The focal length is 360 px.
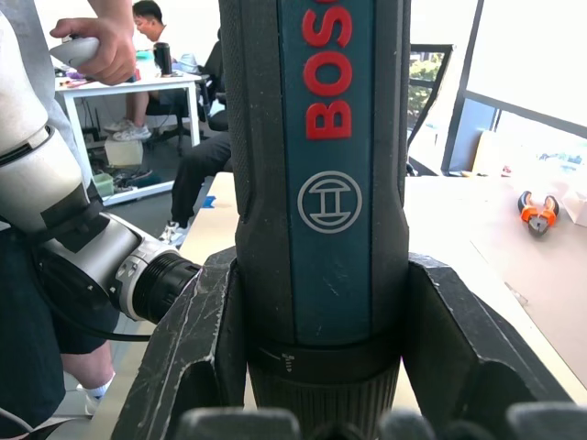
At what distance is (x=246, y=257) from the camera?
2.91 inches

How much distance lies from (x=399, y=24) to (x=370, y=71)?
10 millimetres

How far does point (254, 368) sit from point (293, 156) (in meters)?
0.050

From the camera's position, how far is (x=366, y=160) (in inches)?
2.57

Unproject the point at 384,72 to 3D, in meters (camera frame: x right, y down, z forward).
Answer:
(0.015, -0.025, 0.063)

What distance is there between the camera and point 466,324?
0.200 feet

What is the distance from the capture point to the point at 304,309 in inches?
2.84

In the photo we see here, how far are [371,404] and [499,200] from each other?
63.4 centimetres

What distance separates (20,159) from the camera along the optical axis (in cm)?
22.4

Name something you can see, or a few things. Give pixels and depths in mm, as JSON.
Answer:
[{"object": "blue lettered panel", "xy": [316, 183], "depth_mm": 66}]

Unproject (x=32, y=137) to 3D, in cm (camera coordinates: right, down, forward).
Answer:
(-17.2, -5.1, 22.9)

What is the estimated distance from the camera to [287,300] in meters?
0.072

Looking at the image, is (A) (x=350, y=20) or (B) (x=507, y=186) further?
(B) (x=507, y=186)

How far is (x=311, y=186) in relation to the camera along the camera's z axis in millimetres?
66

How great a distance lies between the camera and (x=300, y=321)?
0.073 meters

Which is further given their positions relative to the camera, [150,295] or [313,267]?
[150,295]

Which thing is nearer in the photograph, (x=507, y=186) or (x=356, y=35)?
(x=356, y=35)
